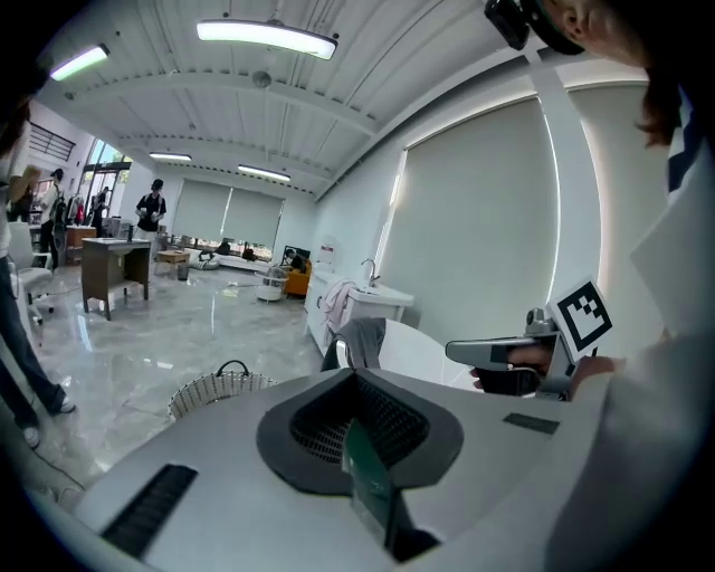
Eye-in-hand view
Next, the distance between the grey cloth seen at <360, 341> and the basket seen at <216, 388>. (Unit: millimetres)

682 mm

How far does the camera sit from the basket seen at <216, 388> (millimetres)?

532 mm

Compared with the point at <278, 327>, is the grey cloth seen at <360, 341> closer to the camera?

Yep

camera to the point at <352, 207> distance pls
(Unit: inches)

100.7 in

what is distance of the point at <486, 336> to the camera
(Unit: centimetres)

84.3 cm

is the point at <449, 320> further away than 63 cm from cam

Yep

